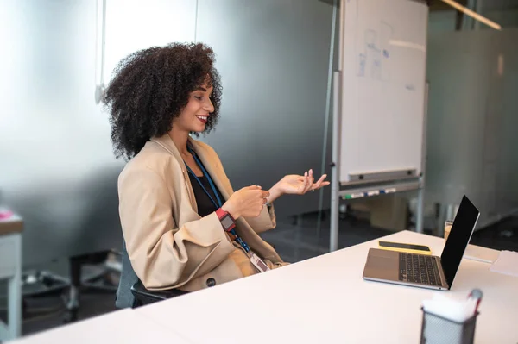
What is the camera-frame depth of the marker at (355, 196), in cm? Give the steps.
Opposite edges: (344, 197), (364, 195)
Physical size parallel to the image plane ≈ 14.1 cm
Apparent size = √((364 − 344)² + (197 − 195)²) = 20 px
Focal length ≈ 490 px
Distance from the camera = focal length × physical size / apparent size = 490 × 14.1 / 20 = 345.4 cm
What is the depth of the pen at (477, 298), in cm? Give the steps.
Opposite edges: (482, 290), (474, 313)
Physical size parallel to the image plane ≈ 4.7 cm
Apparent size = √((482 − 474)² + (313 − 290)²) = 24 px
Distance from the camera = focal length × physical size / apparent size = 490 × 4.7 / 24 = 96.0 cm
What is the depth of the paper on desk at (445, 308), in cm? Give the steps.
Opposite edges: (421, 305), (475, 311)
Physical size parallel to the image plane ≈ 10.4 cm
Apparent size = √((475 − 421)² + (311 − 305)²) = 54 px
Distance from the camera = focal length × physical size / apparent size = 490 × 10.4 / 54 = 94.4 cm
